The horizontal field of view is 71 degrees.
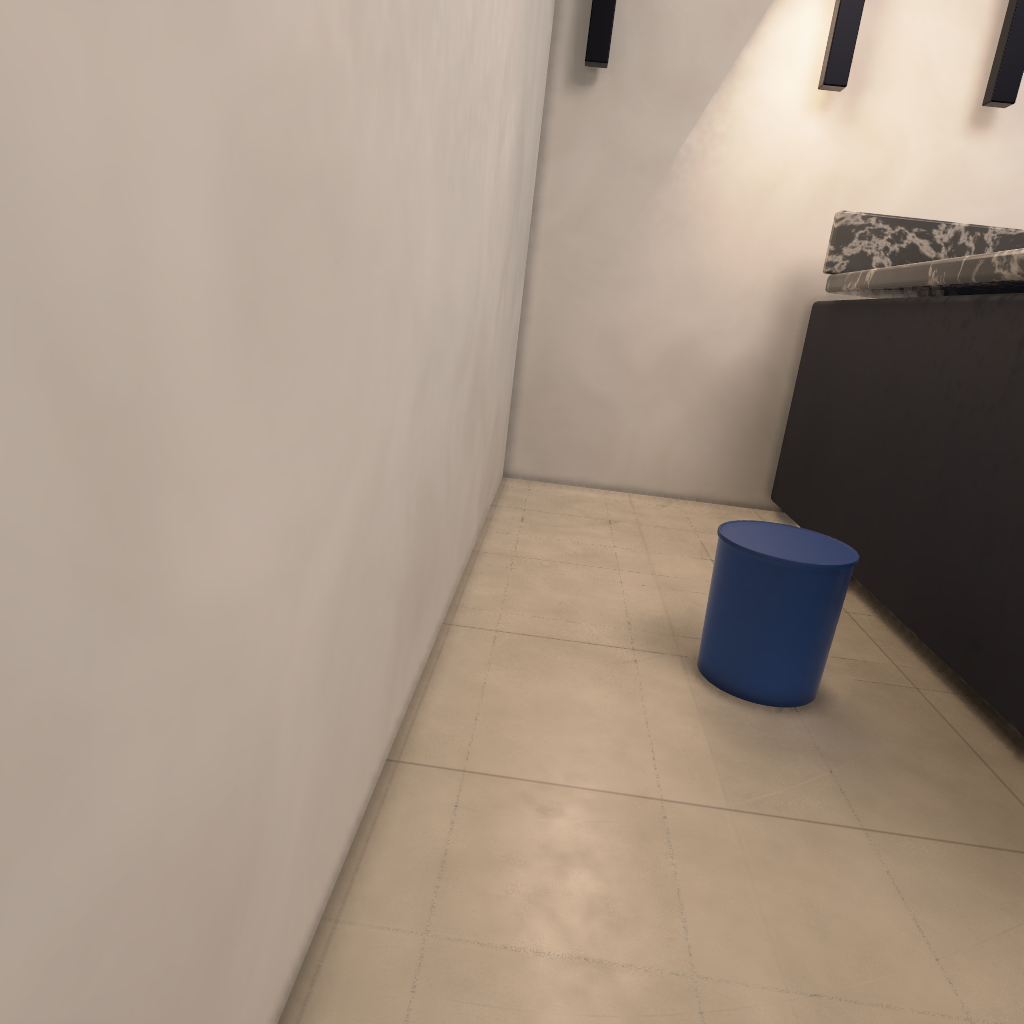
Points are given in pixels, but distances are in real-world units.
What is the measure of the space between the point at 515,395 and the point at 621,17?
53.36 inches

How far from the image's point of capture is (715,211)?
264.4 centimetres

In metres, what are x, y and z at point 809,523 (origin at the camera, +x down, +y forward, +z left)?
(0.038, 2.406, -0.991)

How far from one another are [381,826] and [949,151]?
2.868 meters

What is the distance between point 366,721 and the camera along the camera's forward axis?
92.2 centimetres

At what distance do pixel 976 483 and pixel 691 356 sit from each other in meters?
1.426

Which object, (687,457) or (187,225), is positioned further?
(687,457)

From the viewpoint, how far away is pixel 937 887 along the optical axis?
0.969m

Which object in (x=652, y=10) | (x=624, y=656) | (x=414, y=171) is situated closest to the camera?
(x=414, y=171)

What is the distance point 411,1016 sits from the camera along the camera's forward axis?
0.715 m

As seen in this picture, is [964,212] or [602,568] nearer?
[602,568]

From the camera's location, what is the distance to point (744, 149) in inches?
101.65

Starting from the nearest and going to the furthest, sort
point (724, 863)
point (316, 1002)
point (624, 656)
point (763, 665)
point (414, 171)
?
point (316, 1002) → point (414, 171) → point (724, 863) → point (763, 665) → point (624, 656)

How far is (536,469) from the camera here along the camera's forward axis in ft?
9.692

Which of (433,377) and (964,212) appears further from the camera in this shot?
(964,212)

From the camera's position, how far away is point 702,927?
0.860 meters

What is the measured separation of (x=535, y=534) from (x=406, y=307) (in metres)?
1.472

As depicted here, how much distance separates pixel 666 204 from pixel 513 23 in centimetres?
130.6

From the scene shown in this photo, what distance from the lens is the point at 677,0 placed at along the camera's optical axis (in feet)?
8.123

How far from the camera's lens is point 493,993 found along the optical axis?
29.46 inches

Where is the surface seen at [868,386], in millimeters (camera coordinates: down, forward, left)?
(-362, 2082, -1028)

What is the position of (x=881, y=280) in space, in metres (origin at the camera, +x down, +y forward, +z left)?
(-0.646, 2.015, -1.032)

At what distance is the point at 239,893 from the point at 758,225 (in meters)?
2.726
